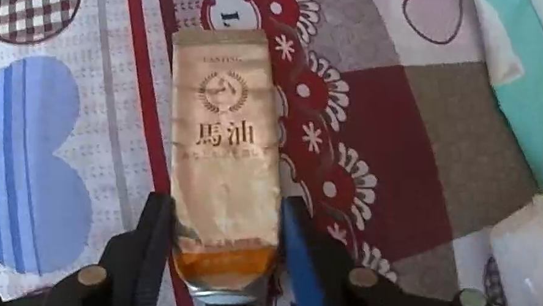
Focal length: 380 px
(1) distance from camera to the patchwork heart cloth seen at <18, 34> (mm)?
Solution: 146 millimetres
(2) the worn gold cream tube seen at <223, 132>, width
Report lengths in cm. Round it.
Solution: 4 centimetres
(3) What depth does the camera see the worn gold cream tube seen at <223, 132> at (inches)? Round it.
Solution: 5 inches
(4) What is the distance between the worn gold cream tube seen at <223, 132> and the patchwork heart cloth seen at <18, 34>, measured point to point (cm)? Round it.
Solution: 10 centimetres
